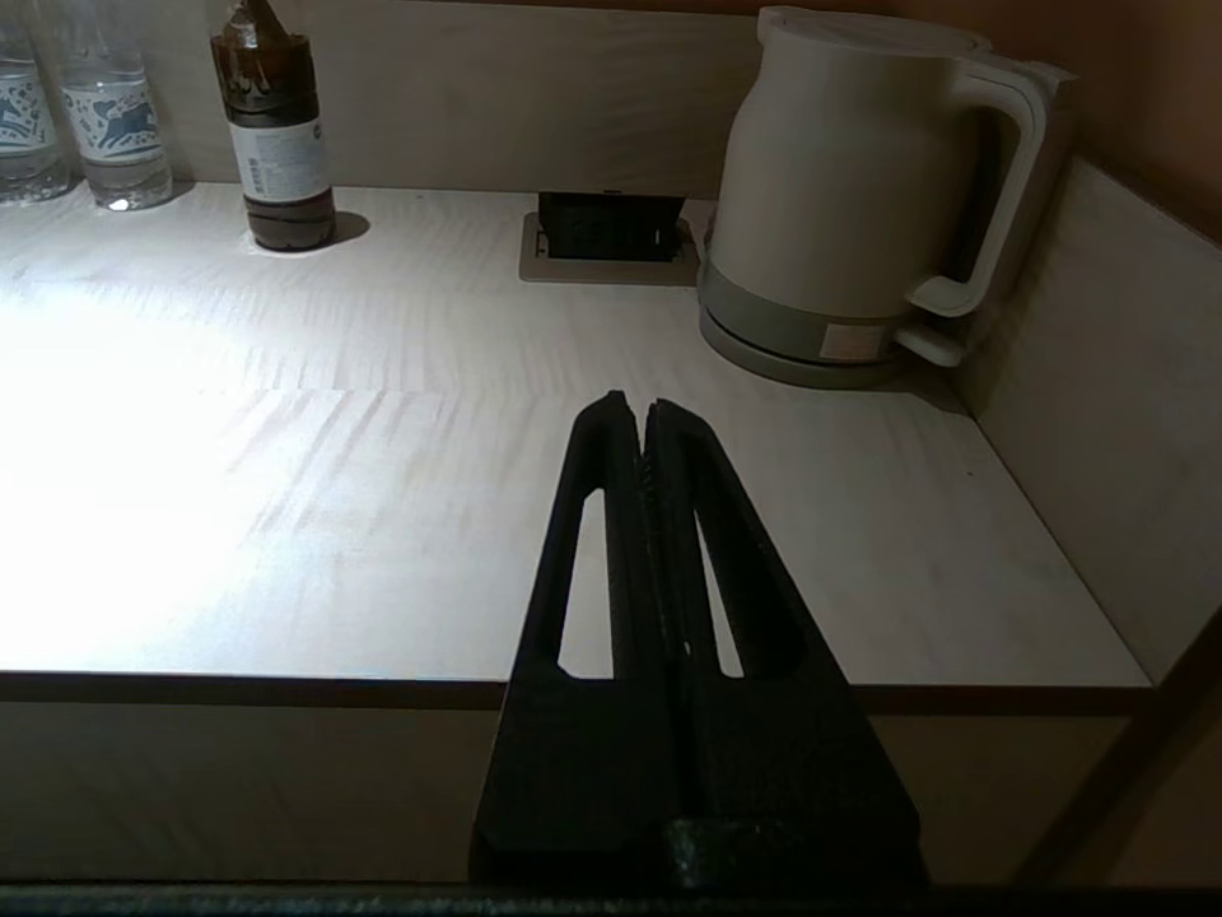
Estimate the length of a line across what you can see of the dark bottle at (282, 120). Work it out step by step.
Real size ≈ 6.0 cm
Edges: (231, 130), (319, 113)
Size in the image = √((319 - 231)² + (130 - 113)²) = 90 px
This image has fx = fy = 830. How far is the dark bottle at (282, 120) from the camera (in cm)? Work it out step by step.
Distance from the camera = focal length · real size / size in the image = 830 · 6.0 / 90 = 55.3 cm
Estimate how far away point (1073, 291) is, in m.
0.389
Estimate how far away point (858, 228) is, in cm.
43.9
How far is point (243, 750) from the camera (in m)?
0.344
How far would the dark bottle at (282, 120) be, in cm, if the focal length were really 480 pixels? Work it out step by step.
Distance from the camera = focal length · real size / size in the image = 480 · 6.0 / 90 = 32.0 cm
